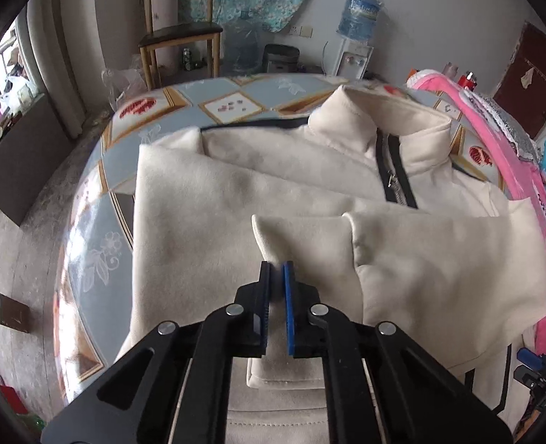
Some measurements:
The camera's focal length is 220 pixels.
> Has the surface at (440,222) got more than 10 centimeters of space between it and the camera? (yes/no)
yes
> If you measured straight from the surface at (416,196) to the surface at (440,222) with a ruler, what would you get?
Around 4.8 centimeters.
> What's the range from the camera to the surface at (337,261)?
13.6 centimeters, roughly.
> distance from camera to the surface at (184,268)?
It's roughly 12.9 centimeters from the lens.
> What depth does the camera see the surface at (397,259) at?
About 14.3 centimeters from the camera.
